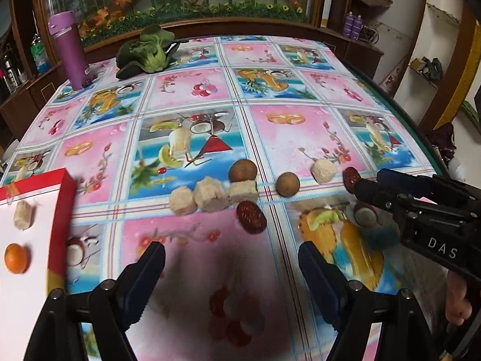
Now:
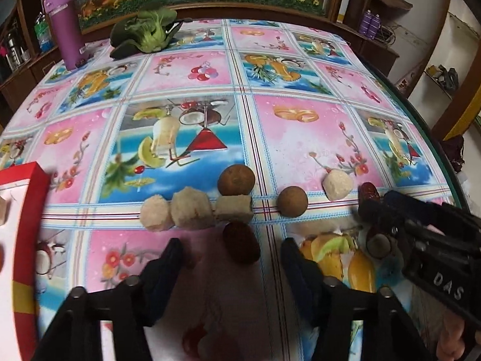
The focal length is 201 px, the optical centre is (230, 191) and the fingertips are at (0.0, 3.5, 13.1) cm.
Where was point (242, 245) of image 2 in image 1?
[252, 219]
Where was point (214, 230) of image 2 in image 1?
[229, 210]
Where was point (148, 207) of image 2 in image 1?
[175, 195]
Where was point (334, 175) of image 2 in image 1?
[319, 163]
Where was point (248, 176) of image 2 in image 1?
[252, 166]
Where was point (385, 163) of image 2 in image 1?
[367, 152]
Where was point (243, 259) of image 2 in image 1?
[254, 230]
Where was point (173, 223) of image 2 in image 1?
[197, 206]
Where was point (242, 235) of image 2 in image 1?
[252, 211]
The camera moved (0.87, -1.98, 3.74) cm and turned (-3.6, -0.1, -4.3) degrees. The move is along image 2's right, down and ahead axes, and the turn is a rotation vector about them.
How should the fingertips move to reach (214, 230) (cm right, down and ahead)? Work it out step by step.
Same point in image 1: (229, 210)
Lens distortion: small
Without the rotation = (229, 210) rotated by (3.6, 0.1, 4.3) degrees = (228, 197)
Shift in y = 197 - 230 = -33 px
Pixels from centre = 197 - 191 = 6 px
Depth = (focal length × move down - pixels from centre × move ahead) / shift = (201 × (-1.98) - 6 × 3.74) / (-33) = (-397.98 - 22.44) / (-33) = -420.42 / (-33) = 12.7 cm
Right of the camera = (x - centre x) × depth / focal length = (214 - 230) × 12.7 / 201 = -1.0 cm
Down from the camera = (y - centre y) × depth / focal length = (230 - 191) × 12.7 / 201 = 2.5 cm
Offset = (right, down, depth) - fingertips = (-1.0, 2.5, 12.7) - (0.0, 3.5, 13.1) = (-1.0, -1.0, -0.4) cm
Would the fingertips close on that exact spot? maybe
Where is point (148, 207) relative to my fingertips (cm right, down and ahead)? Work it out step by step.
Same point in image 1: (175, 195)
Lens distortion: small
Without the rotation = (175, 195) rotated by (3.6, 0.1, 4.3) degrees = (176, 178)
Shift in y = 178 - 207 = -29 px
Pixels from centre = 178 - 191 = -13 px
Depth = (focal length × move down - pixels from centre × move ahead) / shift = (201 × (-1.98) - (-13) × 3.74) / (-29) = (-397.98 - (-48.62)) / (-29) = -349.36 / (-29) = 12.0 cm
Right of the camera ≈ -5.2 cm
Down from the camera ≈ 1.0 cm
Offset = (right, down, depth) - fingertips = (-5.2, 1.0, 12.0) - (0.0, 3.5, 13.1) = (-5.2, -2.5, -1.1) cm
Would the fingertips close on that exact spot? no
